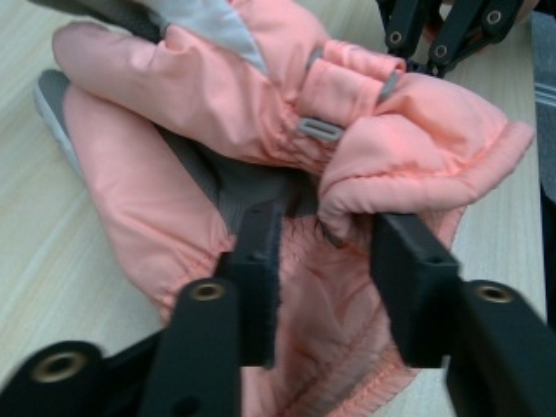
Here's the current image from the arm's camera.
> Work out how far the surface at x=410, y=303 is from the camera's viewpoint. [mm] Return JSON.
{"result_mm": 77}
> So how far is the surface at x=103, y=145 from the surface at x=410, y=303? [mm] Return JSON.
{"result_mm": 123}
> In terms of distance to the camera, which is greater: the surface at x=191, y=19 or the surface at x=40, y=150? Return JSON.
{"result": "surface at x=40, y=150"}
